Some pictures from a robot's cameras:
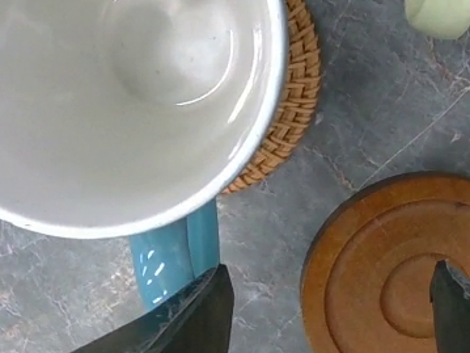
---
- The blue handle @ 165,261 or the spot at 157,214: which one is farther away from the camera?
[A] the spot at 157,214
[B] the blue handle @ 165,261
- B
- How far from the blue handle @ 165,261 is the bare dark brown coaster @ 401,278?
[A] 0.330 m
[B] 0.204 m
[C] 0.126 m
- C
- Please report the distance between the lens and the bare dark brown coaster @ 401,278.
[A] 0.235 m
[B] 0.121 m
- A
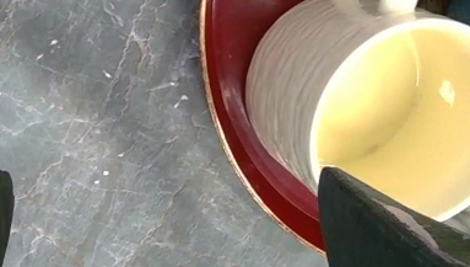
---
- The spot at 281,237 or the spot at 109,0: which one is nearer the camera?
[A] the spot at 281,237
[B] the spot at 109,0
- B
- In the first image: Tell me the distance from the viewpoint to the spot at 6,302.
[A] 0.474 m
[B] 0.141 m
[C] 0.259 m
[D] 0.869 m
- C
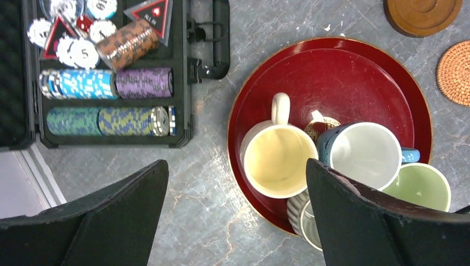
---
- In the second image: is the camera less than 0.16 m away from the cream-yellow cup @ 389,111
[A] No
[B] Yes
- A
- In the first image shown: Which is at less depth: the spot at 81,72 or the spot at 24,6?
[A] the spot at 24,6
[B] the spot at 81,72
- A
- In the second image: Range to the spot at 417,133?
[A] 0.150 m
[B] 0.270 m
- B
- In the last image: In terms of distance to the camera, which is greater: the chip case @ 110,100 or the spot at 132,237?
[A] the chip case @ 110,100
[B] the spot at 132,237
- A
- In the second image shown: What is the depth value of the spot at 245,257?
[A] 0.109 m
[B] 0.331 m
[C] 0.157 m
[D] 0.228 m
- B
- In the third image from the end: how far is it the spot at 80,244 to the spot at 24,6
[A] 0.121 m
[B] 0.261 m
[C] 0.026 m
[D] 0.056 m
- A
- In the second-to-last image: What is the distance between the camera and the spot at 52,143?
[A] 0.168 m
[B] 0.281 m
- B
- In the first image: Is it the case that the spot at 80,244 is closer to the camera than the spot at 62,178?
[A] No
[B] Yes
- A
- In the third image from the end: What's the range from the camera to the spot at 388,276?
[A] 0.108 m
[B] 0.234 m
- B
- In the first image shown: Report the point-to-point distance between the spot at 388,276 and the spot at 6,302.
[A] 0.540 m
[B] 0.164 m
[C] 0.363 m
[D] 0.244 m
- B
